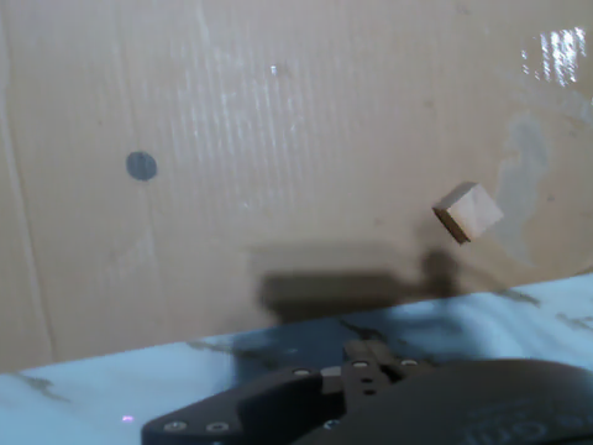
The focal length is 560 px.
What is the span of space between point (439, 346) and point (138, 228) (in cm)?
24.6

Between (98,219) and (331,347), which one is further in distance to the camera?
(331,347)

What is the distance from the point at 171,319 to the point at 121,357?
0.047 meters

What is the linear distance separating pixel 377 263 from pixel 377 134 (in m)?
0.097

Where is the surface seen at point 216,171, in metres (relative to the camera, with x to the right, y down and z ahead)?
(-0.059, -0.038, 0.407)

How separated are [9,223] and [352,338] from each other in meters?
0.267

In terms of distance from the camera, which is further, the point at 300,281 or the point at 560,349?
the point at 560,349

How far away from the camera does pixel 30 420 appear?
41.2 centimetres

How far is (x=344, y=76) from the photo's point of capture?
0.411 meters

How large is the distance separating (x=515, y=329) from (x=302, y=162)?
8.30 inches

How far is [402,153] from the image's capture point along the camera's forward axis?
42.0 cm

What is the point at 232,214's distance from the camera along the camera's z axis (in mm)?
411

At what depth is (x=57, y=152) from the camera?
15.54 inches

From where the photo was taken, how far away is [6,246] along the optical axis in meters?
0.396

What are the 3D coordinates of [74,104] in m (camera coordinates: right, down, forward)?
(-0.158, -0.084, 0.393)

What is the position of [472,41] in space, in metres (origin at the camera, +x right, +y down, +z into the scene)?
(0.128, -0.132, 0.417)

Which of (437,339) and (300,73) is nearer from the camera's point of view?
(300,73)

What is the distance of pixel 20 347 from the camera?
0.404m

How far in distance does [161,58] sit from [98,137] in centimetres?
7.3

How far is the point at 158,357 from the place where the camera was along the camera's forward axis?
417mm

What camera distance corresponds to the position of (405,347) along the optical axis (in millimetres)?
435
